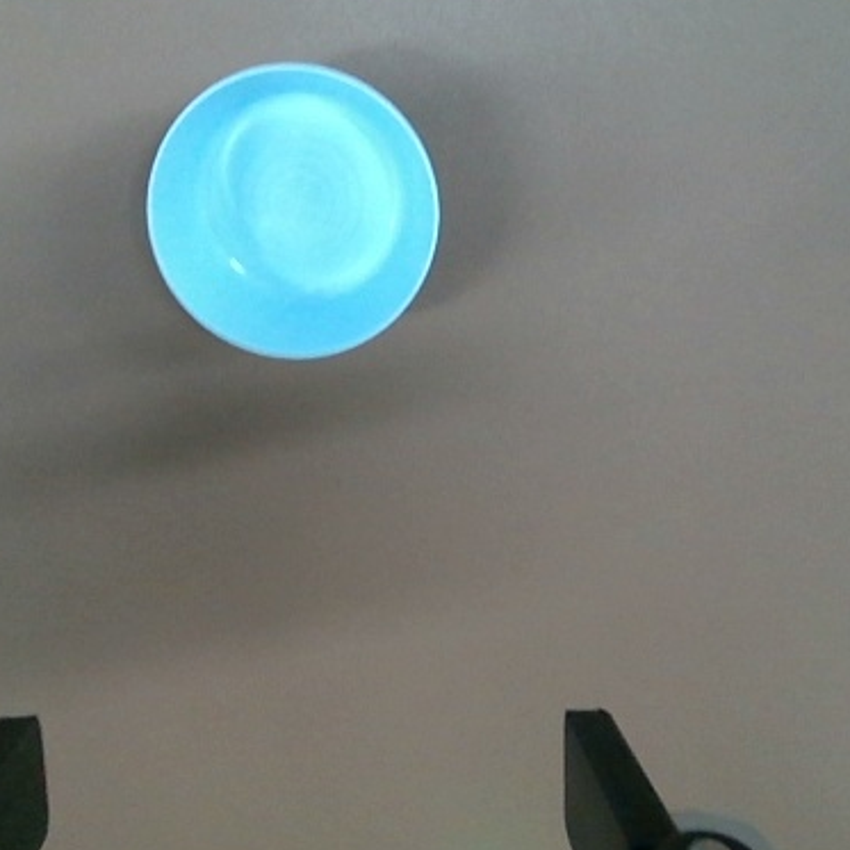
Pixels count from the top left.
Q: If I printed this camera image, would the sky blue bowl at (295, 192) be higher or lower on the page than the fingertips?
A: Higher
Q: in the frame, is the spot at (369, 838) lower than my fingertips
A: Yes
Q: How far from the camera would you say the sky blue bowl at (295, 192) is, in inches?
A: Around 15.8 in
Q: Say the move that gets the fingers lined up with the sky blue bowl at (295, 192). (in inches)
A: Left 0.7 in, up 5.1 in
